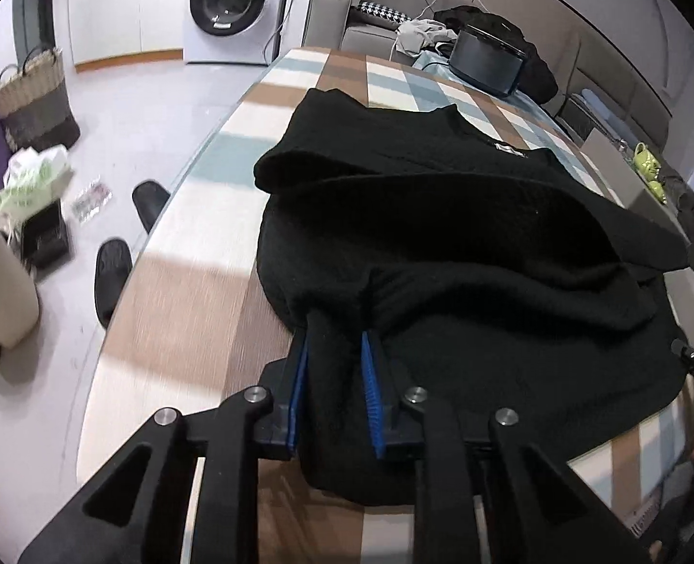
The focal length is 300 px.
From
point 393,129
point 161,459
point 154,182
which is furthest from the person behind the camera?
point 154,182

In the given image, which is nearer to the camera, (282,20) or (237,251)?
(237,251)

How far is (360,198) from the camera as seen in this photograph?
0.496 feet

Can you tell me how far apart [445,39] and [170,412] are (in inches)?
74.95

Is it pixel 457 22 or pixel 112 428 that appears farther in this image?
pixel 457 22

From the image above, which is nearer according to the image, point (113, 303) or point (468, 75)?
point (113, 303)

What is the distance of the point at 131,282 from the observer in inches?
5.65

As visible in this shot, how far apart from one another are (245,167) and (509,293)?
0.21 meters

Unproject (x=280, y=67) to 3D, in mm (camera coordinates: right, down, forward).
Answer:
(-98, -324, 358)

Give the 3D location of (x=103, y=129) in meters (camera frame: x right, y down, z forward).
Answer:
(-1.273, -0.780, 1.010)

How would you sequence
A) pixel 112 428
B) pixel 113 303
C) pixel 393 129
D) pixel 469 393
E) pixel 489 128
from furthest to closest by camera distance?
pixel 113 303 > pixel 489 128 > pixel 393 129 > pixel 469 393 > pixel 112 428

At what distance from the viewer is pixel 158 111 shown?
3.834 feet

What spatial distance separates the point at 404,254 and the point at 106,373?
0.18 meters

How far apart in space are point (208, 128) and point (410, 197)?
4.503 feet

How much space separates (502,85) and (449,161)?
1.18m

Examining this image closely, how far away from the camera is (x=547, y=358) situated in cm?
16.0

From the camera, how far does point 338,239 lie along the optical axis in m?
0.16

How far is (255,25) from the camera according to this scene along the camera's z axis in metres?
1.41

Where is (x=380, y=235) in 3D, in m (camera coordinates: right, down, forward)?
(0.019, -0.025, 0.161)

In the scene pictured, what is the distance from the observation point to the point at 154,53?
5.010 feet

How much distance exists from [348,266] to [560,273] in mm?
158

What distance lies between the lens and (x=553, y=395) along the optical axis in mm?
144

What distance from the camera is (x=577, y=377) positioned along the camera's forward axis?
0.15 meters
